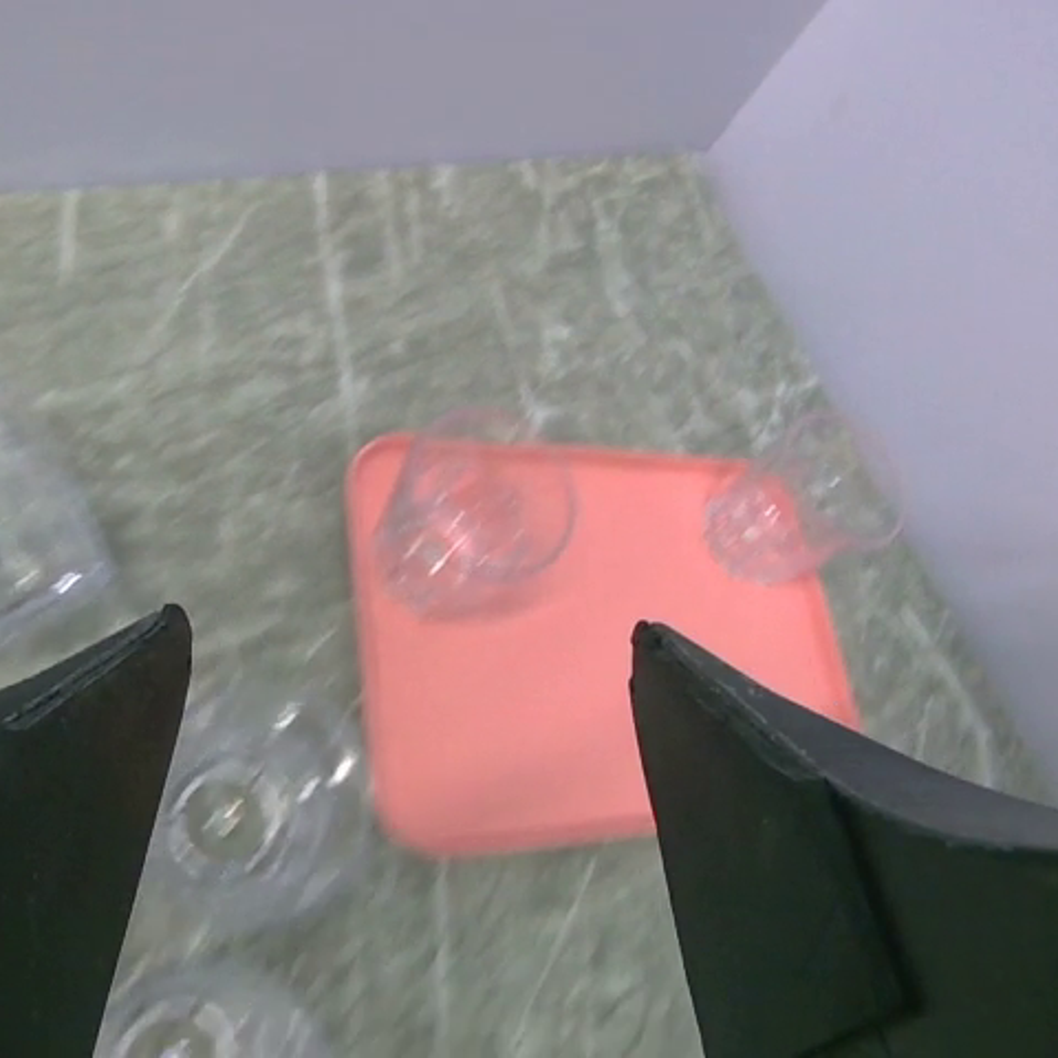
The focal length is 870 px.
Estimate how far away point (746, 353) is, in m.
0.629
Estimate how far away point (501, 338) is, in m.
0.548
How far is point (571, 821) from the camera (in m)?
0.437
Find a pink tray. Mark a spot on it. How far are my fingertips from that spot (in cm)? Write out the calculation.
Where the fingertips would meet: pixel (407, 637), depth: about 14.9 cm
Pink tray: pixel (501, 739), depth: about 44.1 cm
Forward = object depth - fingertip depth = 44.1 - 14.9 = 29.2 cm
Right of the fingertips: about 3.6 cm
Down from the fingertips: about 8.7 cm
Total distance = sqrt(forward^2 + right^2 + down^2) = sqrt(29.2^2 + 3.6^2 + 8.7^2) = 30.7 cm
